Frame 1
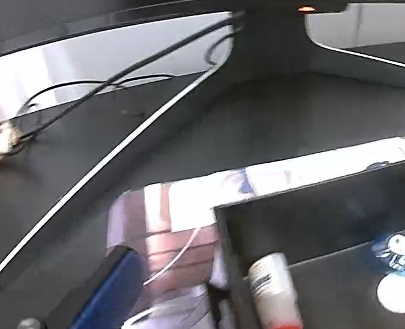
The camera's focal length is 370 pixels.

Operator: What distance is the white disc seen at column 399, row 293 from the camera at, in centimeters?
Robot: 19.3 centimeters
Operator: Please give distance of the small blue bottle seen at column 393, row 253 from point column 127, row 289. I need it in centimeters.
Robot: 16.8 centimeters
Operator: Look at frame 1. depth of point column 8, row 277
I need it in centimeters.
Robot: 26.8 centimeters
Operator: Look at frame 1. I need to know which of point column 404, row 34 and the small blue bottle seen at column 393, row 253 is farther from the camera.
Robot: point column 404, row 34
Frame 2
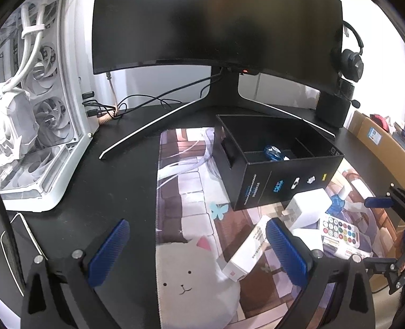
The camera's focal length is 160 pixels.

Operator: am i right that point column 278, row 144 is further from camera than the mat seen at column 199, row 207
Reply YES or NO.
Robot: YES
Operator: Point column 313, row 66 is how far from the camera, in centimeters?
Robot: 28.5 centimeters
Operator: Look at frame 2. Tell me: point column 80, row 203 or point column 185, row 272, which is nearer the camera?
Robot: point column 185, row 272
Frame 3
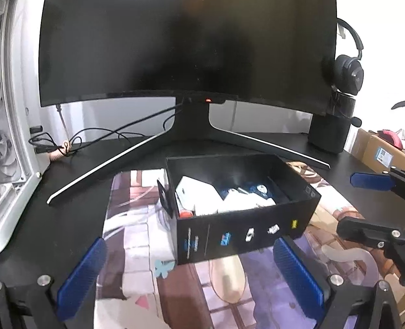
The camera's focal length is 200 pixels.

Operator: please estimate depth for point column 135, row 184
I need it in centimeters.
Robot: 33.2 centimeters
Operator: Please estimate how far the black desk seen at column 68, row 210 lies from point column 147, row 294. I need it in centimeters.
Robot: 19.2 centimeters
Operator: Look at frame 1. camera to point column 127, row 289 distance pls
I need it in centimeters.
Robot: 10.6 centimeters
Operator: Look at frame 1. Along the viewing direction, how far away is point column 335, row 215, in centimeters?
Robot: 20.6 centimeters
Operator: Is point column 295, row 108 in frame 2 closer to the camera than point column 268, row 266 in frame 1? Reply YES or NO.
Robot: NO
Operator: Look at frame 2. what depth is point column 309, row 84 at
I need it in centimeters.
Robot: 31.8 centimeters
